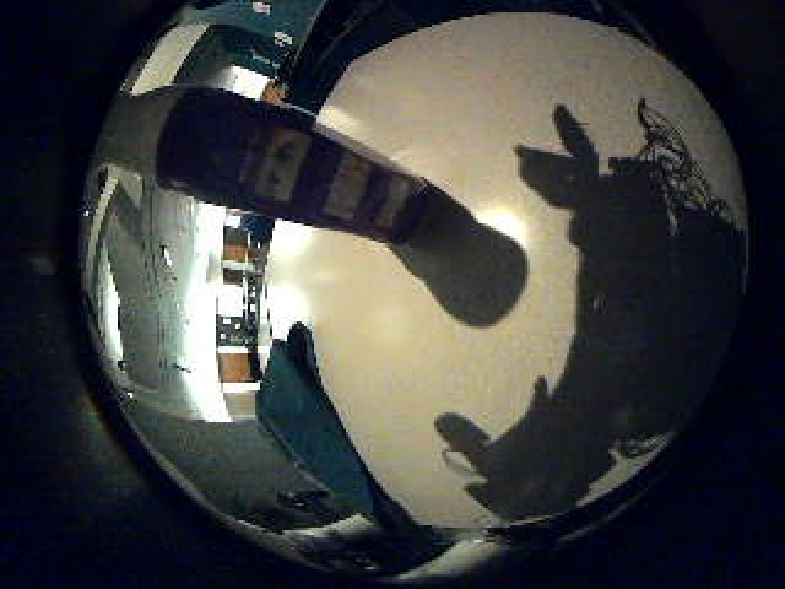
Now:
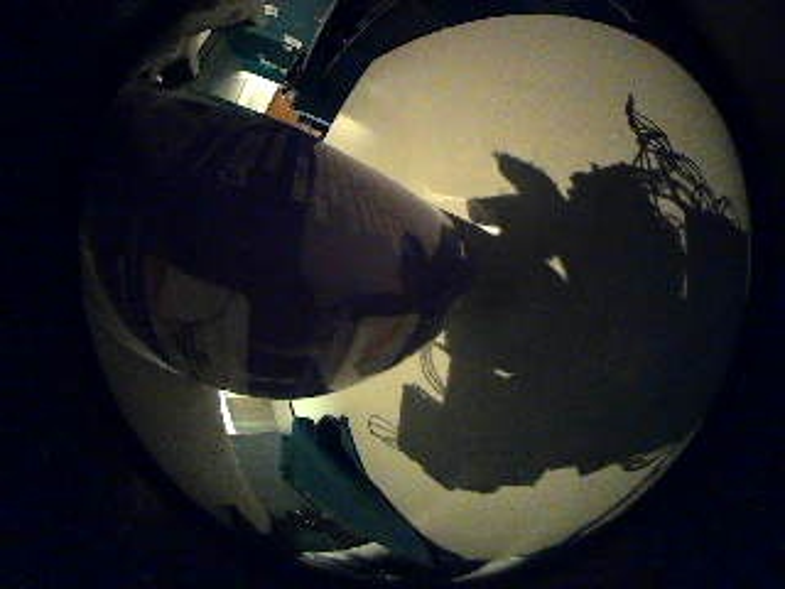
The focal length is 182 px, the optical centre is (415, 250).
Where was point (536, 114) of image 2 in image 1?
[411, 95]
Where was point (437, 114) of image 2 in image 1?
[373, 104]
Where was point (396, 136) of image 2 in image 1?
[352, 121]
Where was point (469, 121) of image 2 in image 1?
[384, 106]
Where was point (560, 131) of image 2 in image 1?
[418, 100]
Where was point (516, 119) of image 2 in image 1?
[402, 100]
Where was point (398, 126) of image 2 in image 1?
[354, 115]
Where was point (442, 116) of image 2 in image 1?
[374, 106]
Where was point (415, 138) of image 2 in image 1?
[360, 121]
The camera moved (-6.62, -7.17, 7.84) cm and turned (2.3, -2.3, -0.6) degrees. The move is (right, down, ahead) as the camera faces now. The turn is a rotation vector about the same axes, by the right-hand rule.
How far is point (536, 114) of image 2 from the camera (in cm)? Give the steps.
Match in image 1: (411, 95)
Lens distortion: too large to triangulate
Estimated depth ≈ 7.7 cm
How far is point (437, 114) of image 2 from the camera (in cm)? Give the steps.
Match in image 1: (373, 104)
Lens distortion: too large to triangulate
Estimated depth ≈ 13.3 cm
